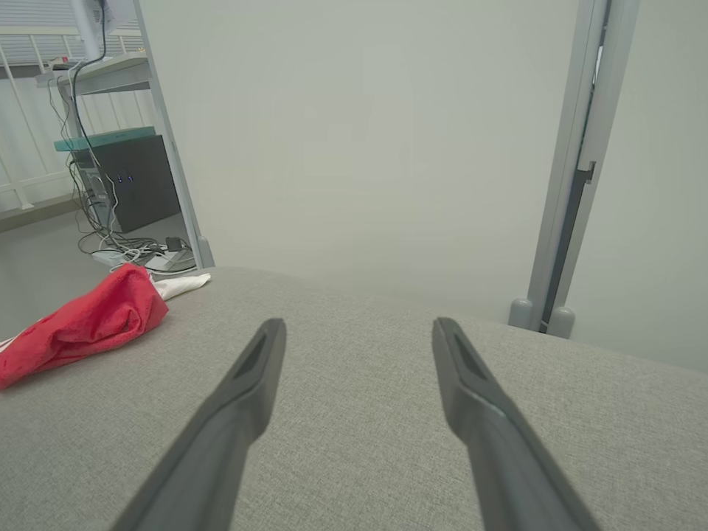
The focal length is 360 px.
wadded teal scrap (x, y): no wadded teal scrap visible
garment (x, y): <73, 324>
closest between point <408, 218> and point <108, 411>: point <108, 411>
point <433, 62> depth (from camera): 64.2 cm
